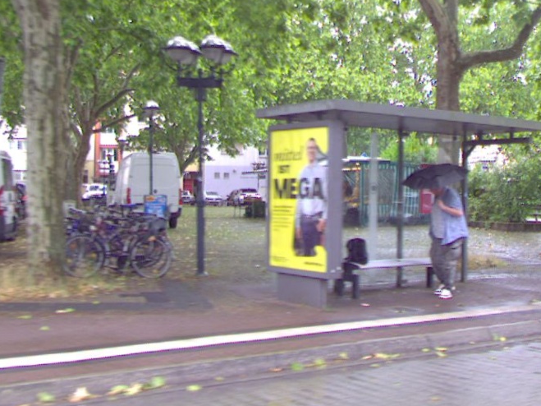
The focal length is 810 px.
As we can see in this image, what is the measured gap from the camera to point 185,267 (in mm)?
15224

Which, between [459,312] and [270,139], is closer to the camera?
[459,312]

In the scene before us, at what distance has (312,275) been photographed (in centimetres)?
1005

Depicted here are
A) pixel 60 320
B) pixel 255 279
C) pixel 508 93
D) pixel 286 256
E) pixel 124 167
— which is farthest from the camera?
pixel 508 93

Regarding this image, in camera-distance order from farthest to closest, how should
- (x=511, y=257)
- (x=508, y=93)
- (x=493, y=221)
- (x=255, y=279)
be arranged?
(x=508, y=93)
(x=493, y=221)
(x=511, y=257)
(x=255, y=279)

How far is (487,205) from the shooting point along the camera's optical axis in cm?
2912

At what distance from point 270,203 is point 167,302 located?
1.82 metres

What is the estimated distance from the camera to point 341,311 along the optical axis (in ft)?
32.0

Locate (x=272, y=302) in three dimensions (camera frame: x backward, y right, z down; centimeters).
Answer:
(-1030, 3, 121)

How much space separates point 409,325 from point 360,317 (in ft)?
1.89

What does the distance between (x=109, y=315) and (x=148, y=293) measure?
1.90 m

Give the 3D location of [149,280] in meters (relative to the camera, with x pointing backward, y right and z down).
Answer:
(-12.95, -1.90, 1.18)

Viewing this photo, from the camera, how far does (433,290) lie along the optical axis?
11926mm

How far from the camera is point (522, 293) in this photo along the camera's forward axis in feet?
38.4

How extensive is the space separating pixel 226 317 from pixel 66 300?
2.32 meters

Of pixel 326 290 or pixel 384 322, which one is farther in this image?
pixel 326 290

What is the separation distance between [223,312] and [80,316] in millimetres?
1602

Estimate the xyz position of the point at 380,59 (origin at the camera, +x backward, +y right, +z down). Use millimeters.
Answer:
(-69022, 9391, -11721)

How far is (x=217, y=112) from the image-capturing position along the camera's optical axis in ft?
146

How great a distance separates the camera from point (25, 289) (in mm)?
10646

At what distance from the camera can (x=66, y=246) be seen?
13595mm

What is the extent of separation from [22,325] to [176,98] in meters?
38.1

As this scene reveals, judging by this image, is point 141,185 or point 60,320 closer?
point 60,320
